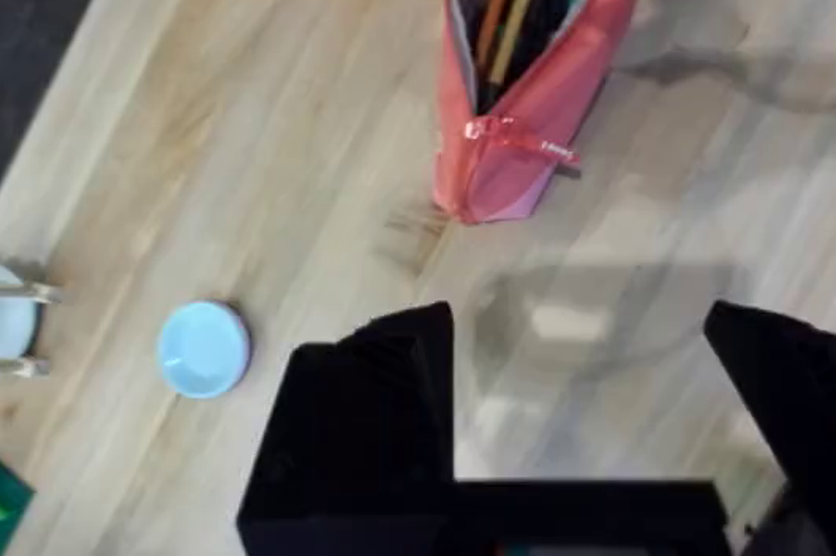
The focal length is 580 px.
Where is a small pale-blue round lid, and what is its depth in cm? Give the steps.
Position in the image: (203, 340)
Opposite edges: (203, 302), (203, 397)
Size in pixels = 397 - 302 = 95 px
True size ≈ 7.7 cm
Depth = focal length * true size / size in pixels = 580 * 7.7 / 95 = 47.0 cm
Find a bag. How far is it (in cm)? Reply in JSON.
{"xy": [504, 150], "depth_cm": 36.5}
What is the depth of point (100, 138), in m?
0.527
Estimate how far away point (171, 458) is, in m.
0.493
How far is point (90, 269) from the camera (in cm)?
52.2
